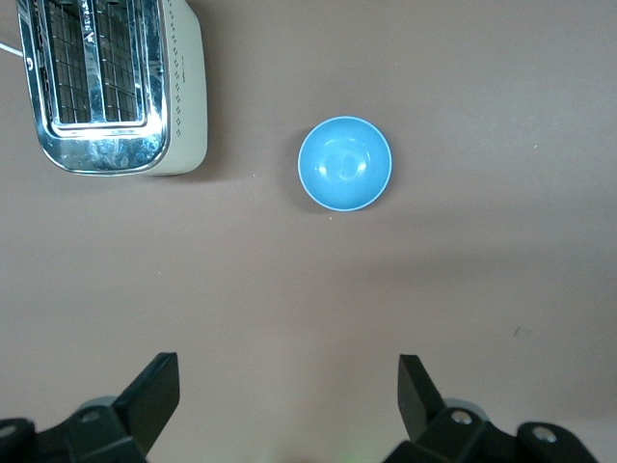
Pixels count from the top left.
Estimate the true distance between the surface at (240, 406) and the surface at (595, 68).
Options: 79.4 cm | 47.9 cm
79.4 cm
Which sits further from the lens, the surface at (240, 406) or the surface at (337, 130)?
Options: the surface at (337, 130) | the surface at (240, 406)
the surface at (240, 406)
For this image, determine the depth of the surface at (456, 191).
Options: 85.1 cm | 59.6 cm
59.6 cm
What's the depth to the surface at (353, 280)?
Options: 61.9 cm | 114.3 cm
61.9 cm
